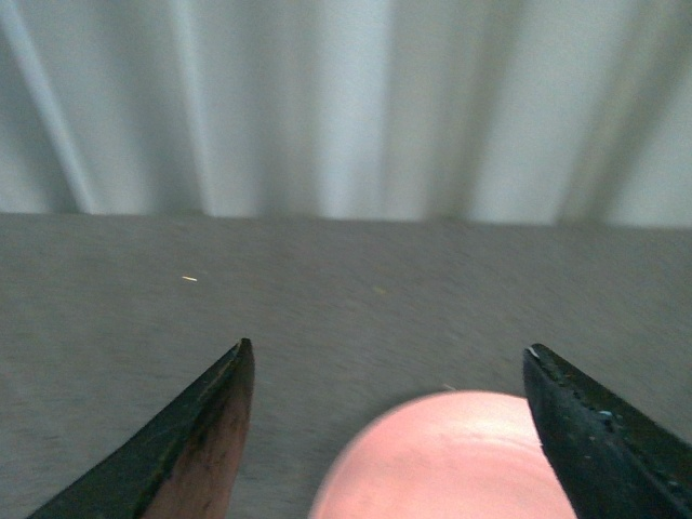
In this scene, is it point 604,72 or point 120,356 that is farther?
point 604,72

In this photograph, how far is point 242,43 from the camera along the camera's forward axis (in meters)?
0.401

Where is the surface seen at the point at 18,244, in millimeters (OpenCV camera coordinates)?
(-372, -24, 487)

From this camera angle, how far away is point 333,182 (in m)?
0.497

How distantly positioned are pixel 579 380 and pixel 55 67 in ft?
1.640

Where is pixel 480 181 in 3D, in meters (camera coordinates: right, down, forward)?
(0.157, -0.099, 0.500)

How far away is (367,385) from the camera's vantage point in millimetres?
348

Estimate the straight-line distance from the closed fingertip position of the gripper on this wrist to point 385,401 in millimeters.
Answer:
251

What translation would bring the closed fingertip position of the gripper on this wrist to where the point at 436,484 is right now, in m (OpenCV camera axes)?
(0.052, 0.124, 0.183)

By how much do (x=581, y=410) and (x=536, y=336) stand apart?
1.126 feet

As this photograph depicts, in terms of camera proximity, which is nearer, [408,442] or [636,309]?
[408,442]

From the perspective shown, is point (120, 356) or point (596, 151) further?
point (596, 151)

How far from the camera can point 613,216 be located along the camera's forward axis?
1.738 ft

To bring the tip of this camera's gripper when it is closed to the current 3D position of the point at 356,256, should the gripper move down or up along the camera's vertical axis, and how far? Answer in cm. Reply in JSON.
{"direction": "up", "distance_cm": 3.2}

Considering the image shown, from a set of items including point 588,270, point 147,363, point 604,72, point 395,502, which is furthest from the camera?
point 588,270

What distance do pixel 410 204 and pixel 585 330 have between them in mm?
229

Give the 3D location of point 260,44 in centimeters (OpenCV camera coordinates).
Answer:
(-8.1, -21.0, 40.7)

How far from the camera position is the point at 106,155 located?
47.9cm

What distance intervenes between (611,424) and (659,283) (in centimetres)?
47.7

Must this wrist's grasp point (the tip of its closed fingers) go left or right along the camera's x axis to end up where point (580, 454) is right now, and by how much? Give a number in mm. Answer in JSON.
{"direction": "right", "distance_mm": 34}

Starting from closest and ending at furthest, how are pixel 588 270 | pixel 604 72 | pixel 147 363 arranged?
pixel 147 363
pixel 604 72
pixel 588 270

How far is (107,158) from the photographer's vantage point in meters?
0.482

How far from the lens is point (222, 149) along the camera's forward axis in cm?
46.8

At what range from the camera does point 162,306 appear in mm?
414

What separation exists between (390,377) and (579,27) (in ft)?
1.146

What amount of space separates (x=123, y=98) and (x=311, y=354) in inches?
12.87

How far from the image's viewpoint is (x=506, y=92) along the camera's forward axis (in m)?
0.431
